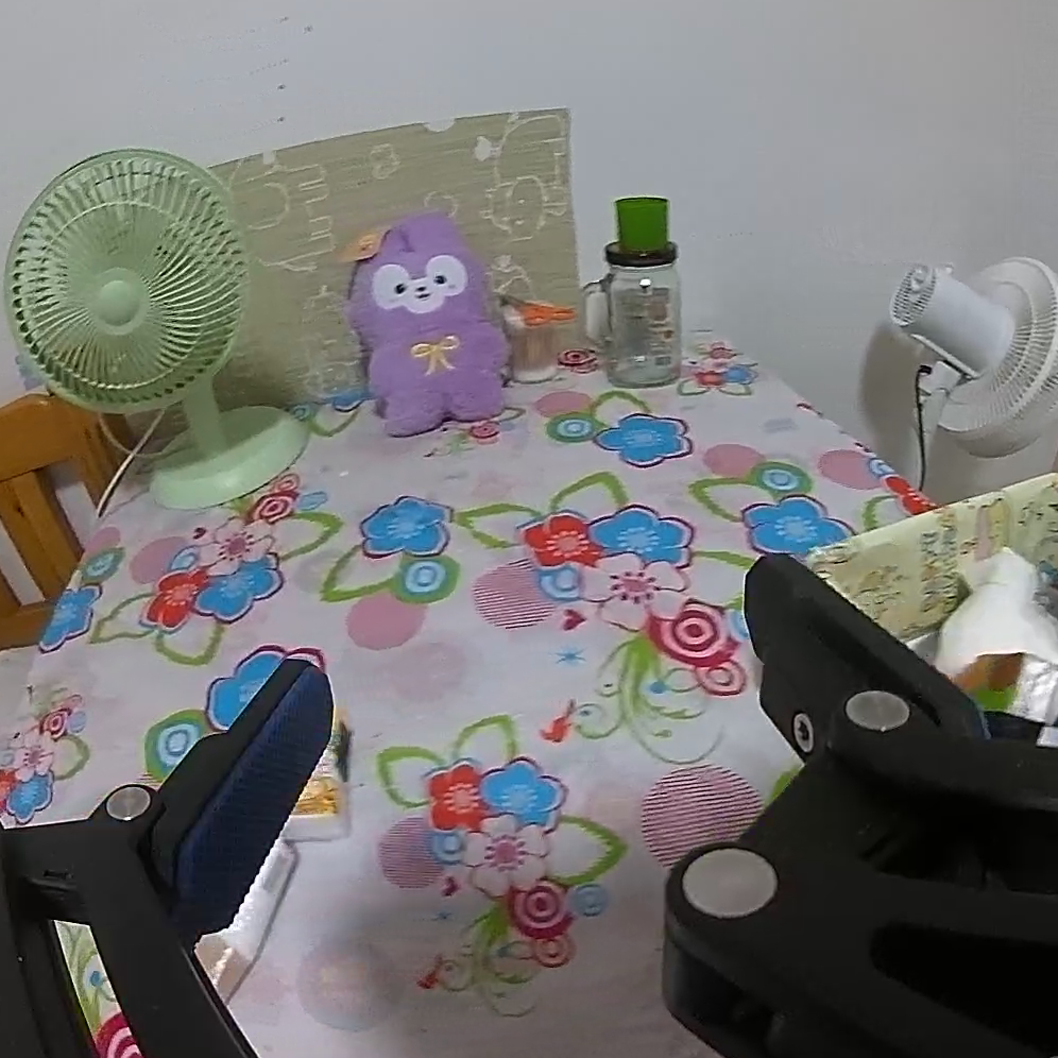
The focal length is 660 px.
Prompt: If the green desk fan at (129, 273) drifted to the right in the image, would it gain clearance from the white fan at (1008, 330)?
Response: no

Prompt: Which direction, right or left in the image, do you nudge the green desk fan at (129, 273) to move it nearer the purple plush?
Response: right

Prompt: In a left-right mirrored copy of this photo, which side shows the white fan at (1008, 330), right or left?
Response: left

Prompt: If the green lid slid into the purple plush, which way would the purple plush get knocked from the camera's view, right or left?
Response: left

